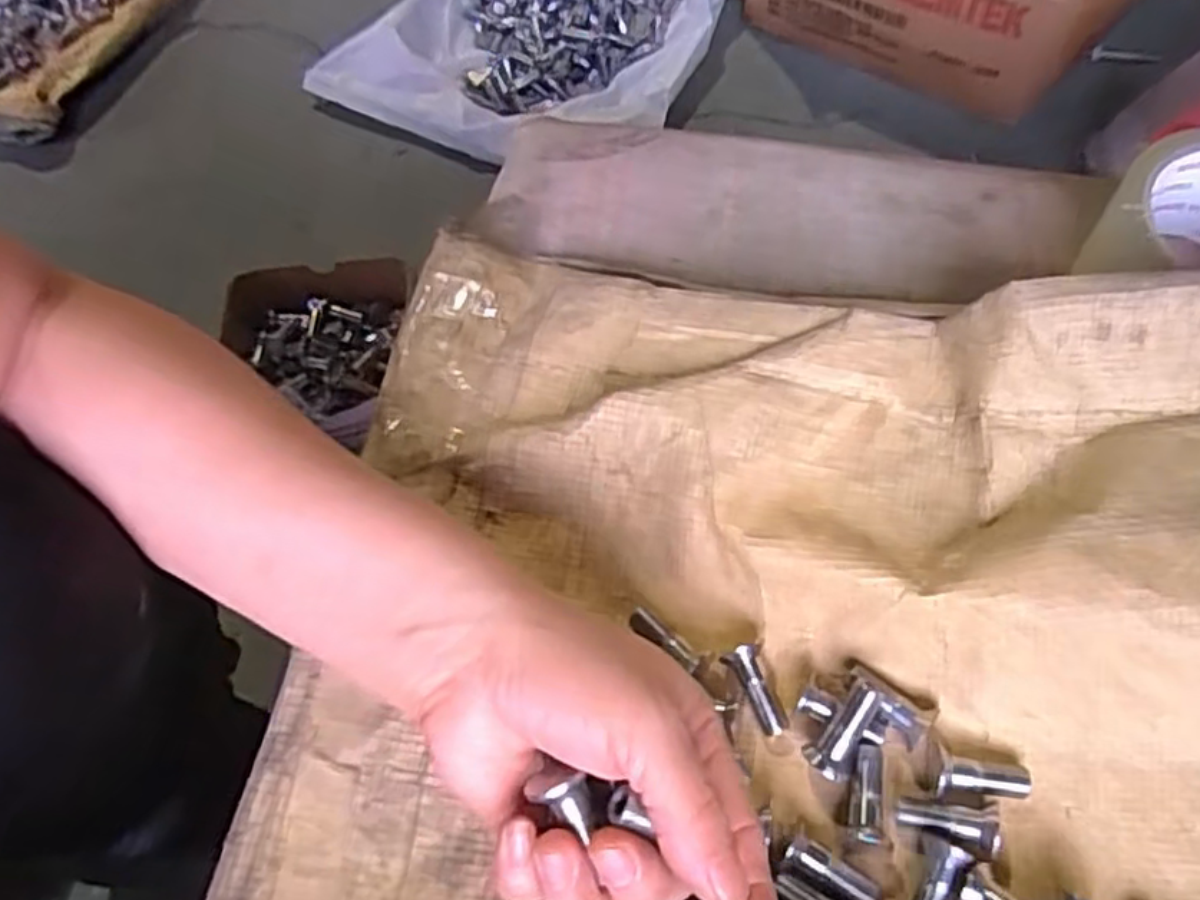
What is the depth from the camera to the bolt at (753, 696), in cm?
32.9
